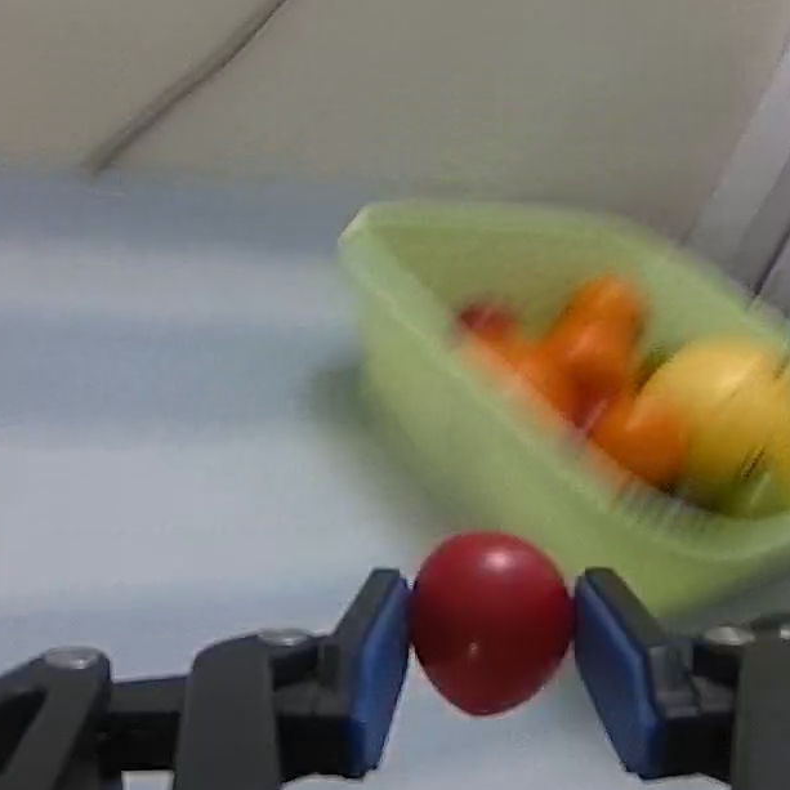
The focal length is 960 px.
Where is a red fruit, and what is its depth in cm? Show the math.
Location: (492, 614)
Edges: (424, 671), (551, 564)
Apparent span = sqrt((551 - 424)^2 + (671 - 564)^2) = 166 px
True span: about 2.5 cm
Distance from the camera = focal length * true span / apparent span = 960 * 2.5 / 166 = 14.5 cm
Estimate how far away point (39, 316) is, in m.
0.277
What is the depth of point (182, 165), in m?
0.419
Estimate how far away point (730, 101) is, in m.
0.605
